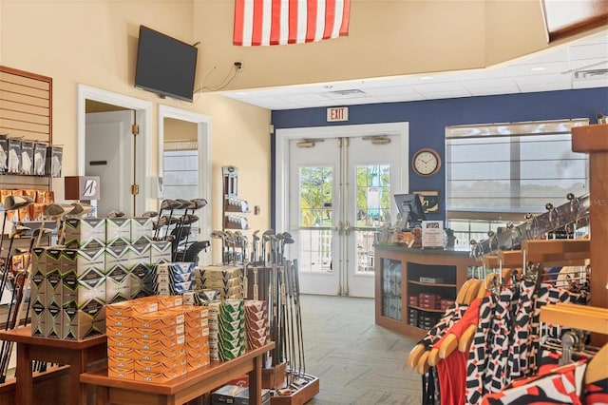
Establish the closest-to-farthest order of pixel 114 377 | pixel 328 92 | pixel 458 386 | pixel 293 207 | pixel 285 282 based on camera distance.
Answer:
pixel 458 386, pixel 114 377, pixel 285 282, pixel 328 92, pixel 293 207

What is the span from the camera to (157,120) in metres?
6.76

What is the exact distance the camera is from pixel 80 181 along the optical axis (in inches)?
205

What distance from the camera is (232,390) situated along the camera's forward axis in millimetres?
3658

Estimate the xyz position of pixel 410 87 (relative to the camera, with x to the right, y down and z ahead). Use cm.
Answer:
(139, -149, 768)

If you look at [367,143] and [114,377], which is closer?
[114,377]

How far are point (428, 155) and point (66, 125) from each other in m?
5.07

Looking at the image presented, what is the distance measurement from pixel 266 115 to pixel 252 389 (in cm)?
683

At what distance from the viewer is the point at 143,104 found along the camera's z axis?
654 centimetres

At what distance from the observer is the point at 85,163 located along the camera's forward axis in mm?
6945

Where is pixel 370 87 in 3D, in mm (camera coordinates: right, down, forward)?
(870, -1487, 7664)

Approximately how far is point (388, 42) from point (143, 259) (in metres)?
4.41

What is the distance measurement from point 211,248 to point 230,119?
188 centimetres

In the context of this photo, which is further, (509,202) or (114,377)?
(509,202)

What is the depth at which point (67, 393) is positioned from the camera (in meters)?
3.03

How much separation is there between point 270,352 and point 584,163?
17.8 feet

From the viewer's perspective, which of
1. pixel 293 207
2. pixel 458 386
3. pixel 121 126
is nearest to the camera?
pixel 458 386

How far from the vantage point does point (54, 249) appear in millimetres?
2666

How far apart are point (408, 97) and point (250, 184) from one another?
105 inches

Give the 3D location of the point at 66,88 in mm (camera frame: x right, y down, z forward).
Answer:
(-2210, -1058, 5500)

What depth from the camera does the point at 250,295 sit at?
414 cm

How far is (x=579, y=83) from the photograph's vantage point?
290 inches

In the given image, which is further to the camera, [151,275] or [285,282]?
[285,282]
